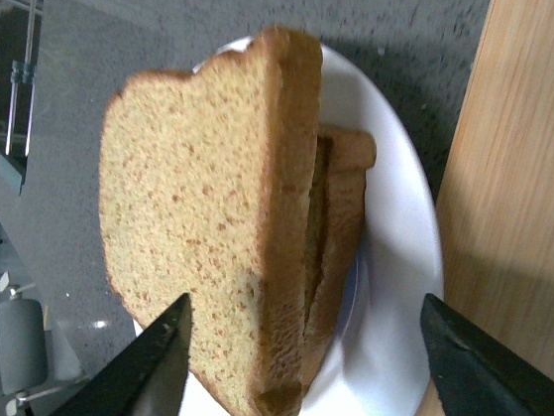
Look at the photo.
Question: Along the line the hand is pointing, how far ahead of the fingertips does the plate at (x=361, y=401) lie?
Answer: 0.6 cm.

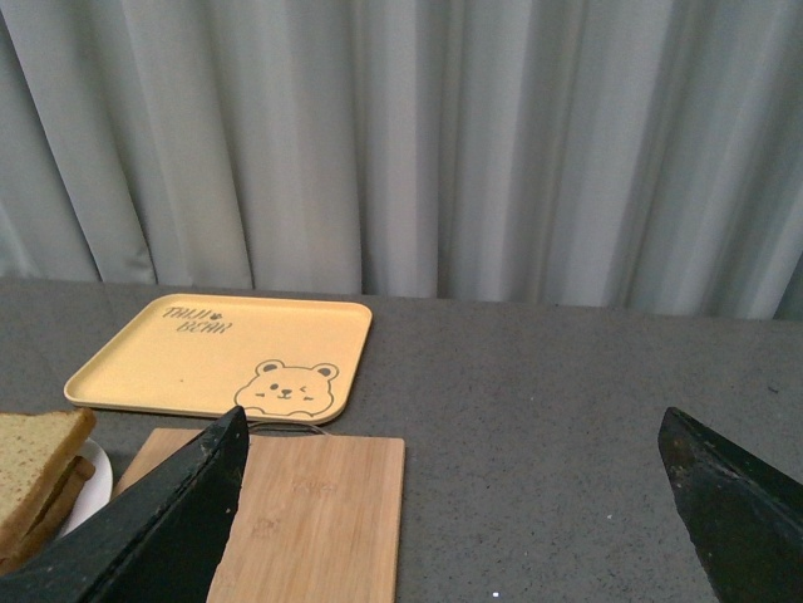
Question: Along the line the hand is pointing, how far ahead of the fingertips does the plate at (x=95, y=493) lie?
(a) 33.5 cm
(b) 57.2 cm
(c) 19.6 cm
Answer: c

